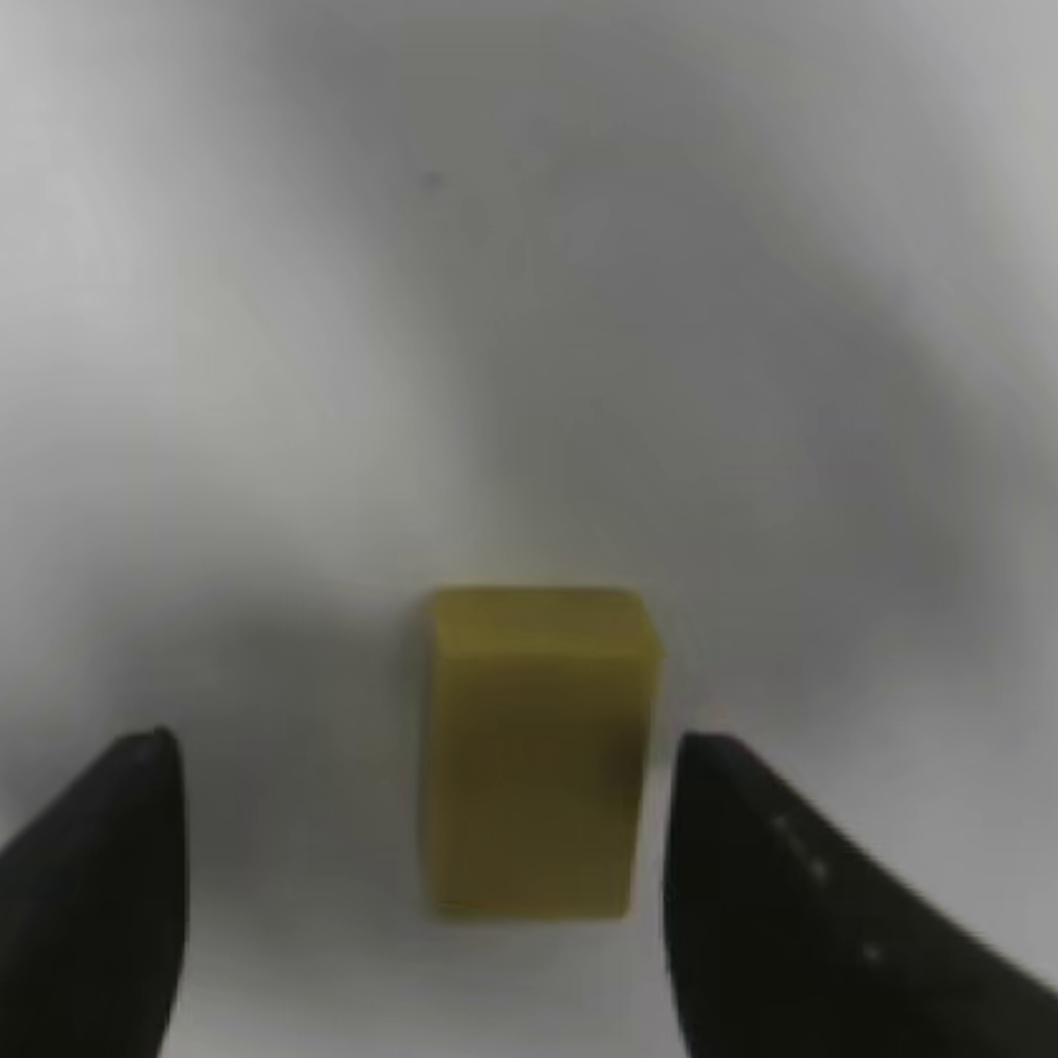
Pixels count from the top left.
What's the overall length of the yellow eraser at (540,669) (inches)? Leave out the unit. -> 1.3
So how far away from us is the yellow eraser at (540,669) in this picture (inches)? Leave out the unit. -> 4.6
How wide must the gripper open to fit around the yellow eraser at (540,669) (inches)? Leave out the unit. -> 0.8
